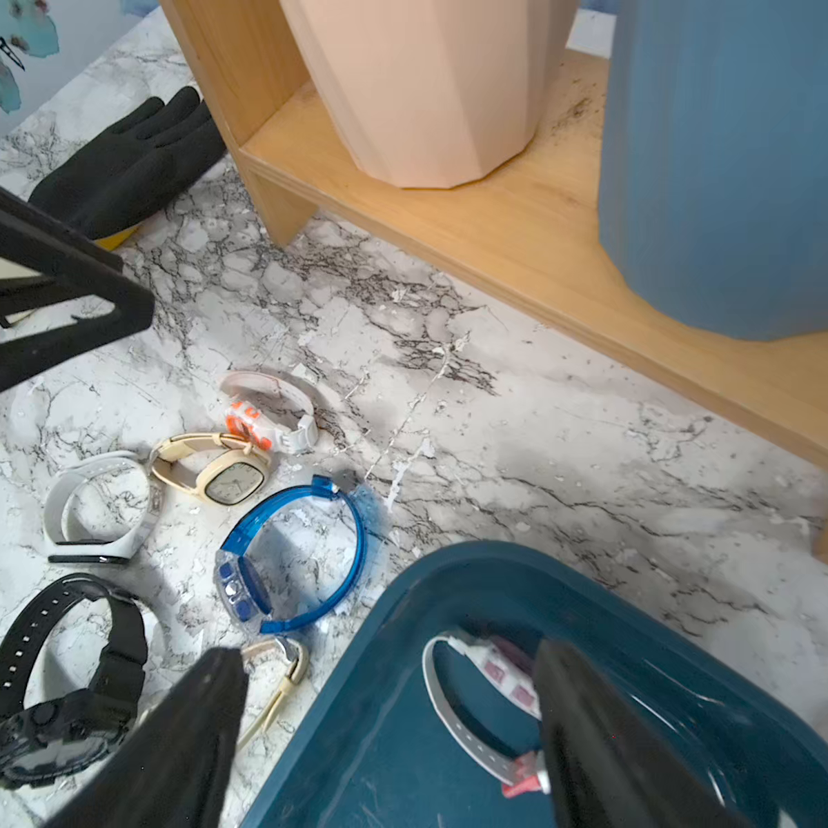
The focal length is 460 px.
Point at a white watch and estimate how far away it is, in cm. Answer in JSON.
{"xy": [70, 541], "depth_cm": 26.4}
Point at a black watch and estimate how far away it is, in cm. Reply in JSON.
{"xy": [37, 743], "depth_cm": 18.9}
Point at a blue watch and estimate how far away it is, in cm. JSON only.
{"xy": [240, 588], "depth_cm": 21.6}
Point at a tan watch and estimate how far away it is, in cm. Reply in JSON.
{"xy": [235, 472], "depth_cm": 25.3}
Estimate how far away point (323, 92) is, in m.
0.20
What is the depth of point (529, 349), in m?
0.28
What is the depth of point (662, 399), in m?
0.25
